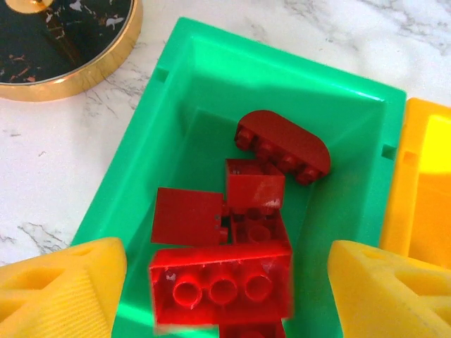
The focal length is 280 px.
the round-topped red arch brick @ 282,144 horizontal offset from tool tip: Right: 0.03 metres.
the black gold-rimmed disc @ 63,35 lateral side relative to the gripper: Left.
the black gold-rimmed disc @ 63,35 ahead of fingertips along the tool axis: 0.15 metres.
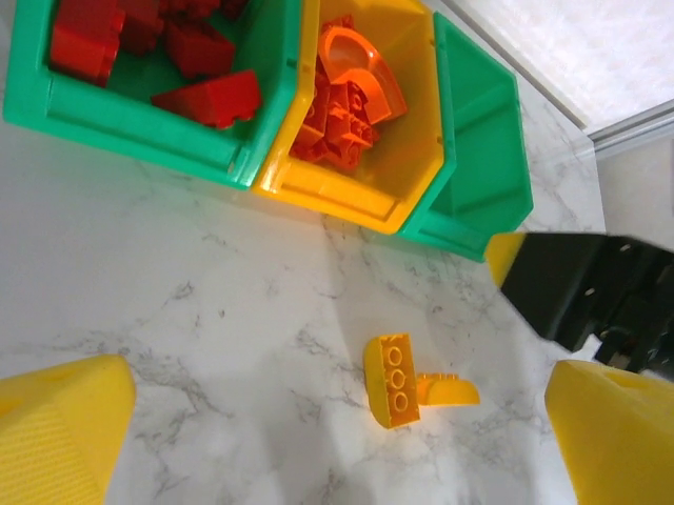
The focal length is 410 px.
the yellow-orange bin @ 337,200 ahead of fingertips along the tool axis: 0.19 metres.
